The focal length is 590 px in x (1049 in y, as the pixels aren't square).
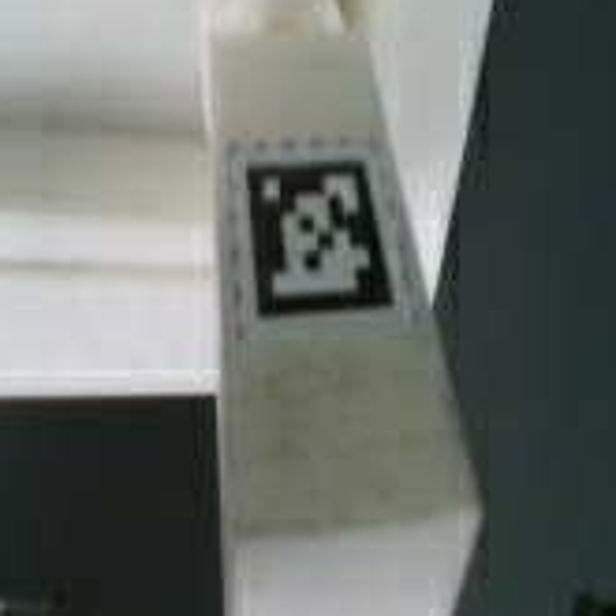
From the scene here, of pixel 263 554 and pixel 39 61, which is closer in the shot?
pixel 263 554

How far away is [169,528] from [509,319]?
0.124 m

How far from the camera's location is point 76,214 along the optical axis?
133mm

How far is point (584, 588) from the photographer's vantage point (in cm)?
26.2

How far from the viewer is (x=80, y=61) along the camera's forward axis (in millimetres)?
145

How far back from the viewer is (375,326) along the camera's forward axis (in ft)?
0.276

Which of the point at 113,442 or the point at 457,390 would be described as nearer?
the point at 113,442

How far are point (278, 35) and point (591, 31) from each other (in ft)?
0.345

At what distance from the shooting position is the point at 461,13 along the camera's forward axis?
0.430ft

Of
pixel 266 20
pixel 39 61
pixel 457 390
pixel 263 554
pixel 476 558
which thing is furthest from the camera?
pixel 476 558

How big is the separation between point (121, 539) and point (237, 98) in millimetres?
130

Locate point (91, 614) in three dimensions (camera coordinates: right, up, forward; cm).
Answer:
(-7.9, -6.3, 21.3)

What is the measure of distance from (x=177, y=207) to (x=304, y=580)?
82 millimetres

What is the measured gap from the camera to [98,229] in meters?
0.134

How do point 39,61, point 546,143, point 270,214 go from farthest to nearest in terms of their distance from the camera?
point 546,143
point 39,61
point 270,214

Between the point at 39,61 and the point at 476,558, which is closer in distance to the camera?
the point at 39,61

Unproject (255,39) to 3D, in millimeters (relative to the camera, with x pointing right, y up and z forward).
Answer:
(-10, 29, 113)

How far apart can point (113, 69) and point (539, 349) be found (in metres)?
0.150

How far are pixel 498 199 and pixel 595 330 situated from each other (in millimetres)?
55

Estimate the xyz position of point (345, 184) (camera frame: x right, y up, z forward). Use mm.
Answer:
(6, 11, 98)

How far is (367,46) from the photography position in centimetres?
11.5

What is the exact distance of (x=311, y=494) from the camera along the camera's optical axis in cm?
7.1

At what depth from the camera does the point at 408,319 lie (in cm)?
8.5
